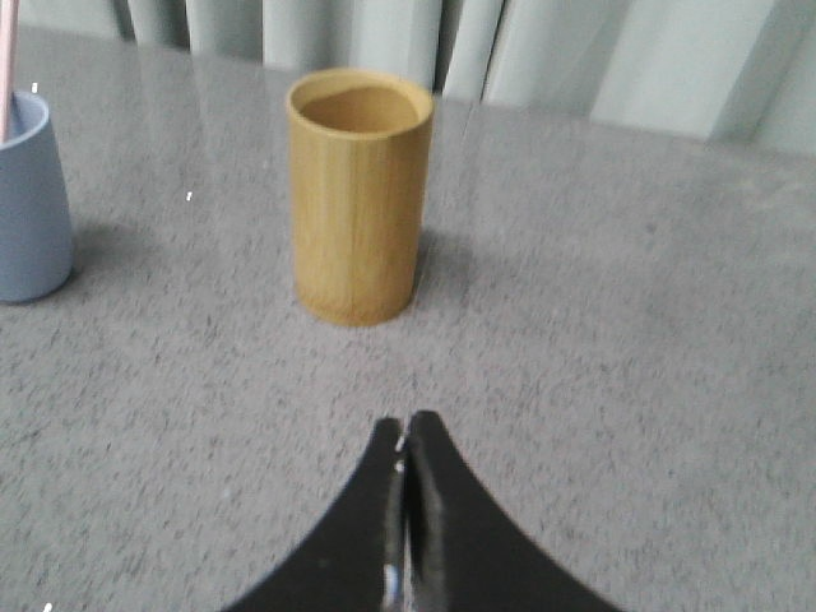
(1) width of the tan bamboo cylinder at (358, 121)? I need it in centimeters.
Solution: 7.1 cm.
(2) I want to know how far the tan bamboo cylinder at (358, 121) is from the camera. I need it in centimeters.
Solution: 37.8 cm.
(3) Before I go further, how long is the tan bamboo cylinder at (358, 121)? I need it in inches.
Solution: 5.9 in.
